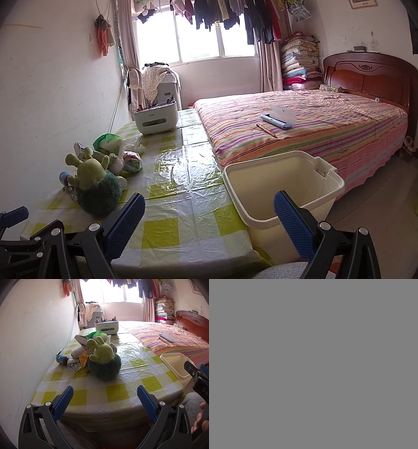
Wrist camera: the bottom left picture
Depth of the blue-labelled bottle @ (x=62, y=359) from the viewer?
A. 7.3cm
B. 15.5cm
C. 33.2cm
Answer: C
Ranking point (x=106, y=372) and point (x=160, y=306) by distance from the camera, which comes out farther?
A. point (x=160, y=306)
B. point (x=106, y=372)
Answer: A
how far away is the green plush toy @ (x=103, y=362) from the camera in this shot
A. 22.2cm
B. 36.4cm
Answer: A
